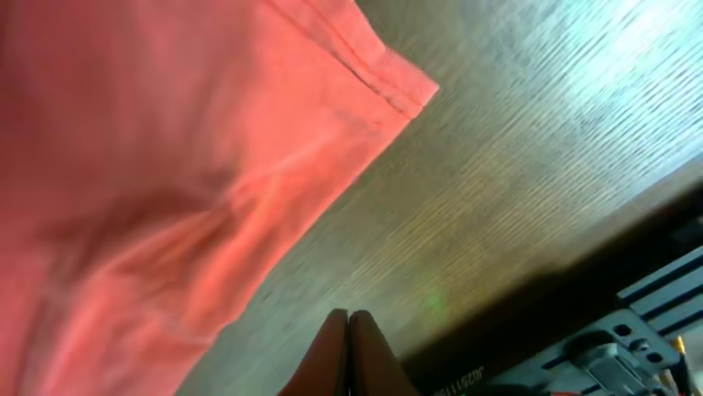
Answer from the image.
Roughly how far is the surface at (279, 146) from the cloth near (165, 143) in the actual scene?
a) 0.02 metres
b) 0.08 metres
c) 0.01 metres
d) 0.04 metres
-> d)
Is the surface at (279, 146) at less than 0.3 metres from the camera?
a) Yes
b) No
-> a)
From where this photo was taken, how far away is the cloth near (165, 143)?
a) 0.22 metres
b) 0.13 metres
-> b)
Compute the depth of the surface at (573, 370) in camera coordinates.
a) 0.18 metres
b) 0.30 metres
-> a)
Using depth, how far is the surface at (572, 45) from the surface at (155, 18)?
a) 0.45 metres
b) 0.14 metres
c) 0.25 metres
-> b)
